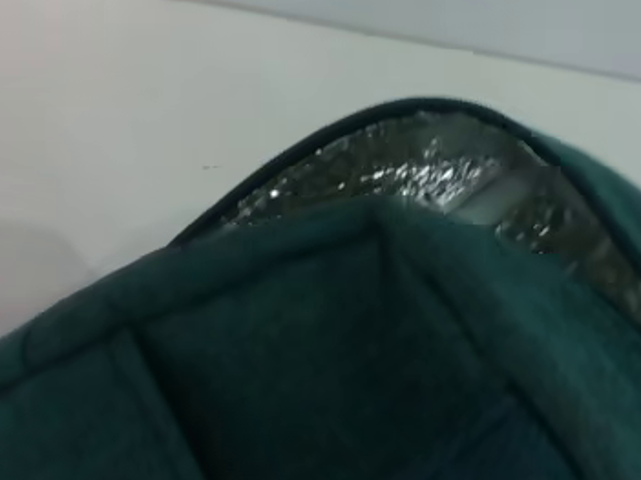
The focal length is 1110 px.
Operator: Depth reading at the spot at pixel (106,114), in centimeters? Round it.
Robot: 41 cm
Operator: camera to the spot at pixel (189,157) distance pls
Report lengths in centimeters. Round it.
Robot: 43 cm
Operator: Of the two, the spot at pixel (627,156) and the spot at pixel (148,125), which is closest to the camera?
Robot: the spot at pixel (148,125)
